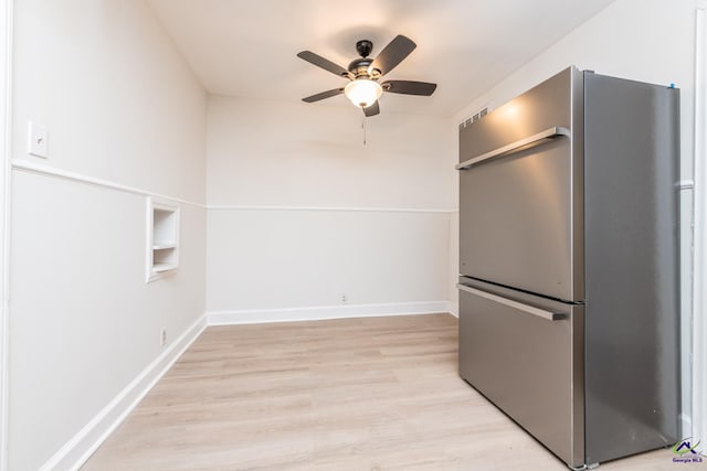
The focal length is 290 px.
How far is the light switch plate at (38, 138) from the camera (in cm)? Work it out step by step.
Opposite edges: (38, 123), (37, 157)
Actual size ≈ 11.9 cm
Size in pixels = √((38 − 37)² + (157 − 123)²) = 34 px
Depth = focal length × actual size / size in pixels = 290 × 11.9 / 34 = 101.5 cm
